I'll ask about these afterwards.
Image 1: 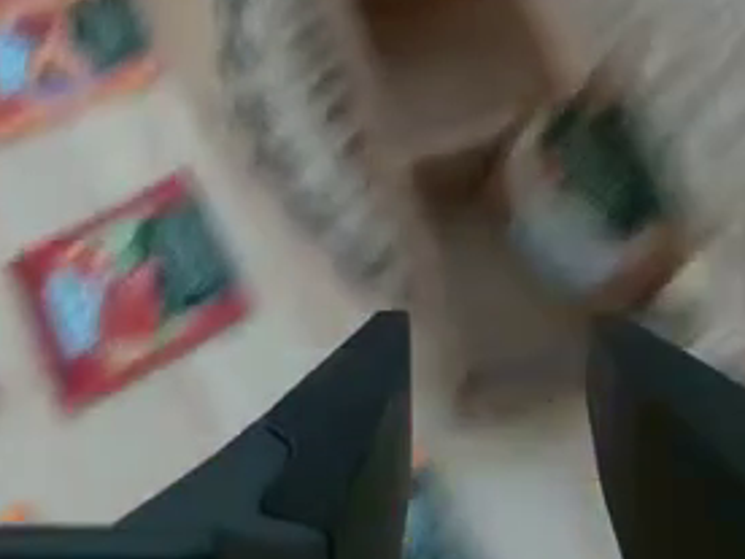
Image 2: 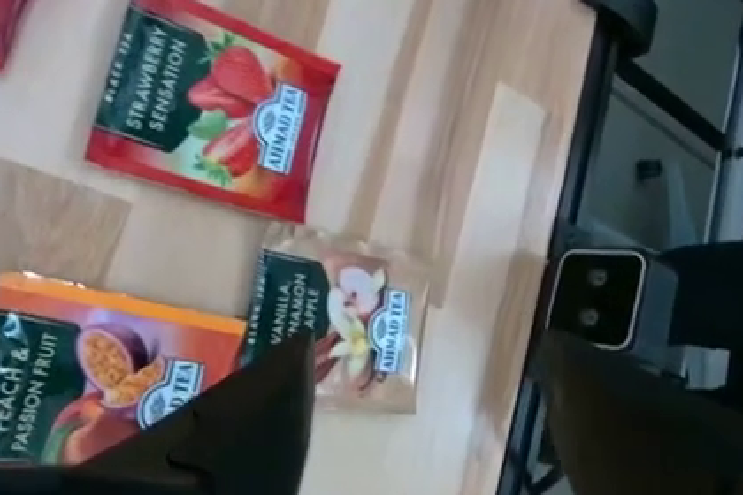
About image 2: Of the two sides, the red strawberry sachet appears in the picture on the left.
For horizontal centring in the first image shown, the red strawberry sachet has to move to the right.
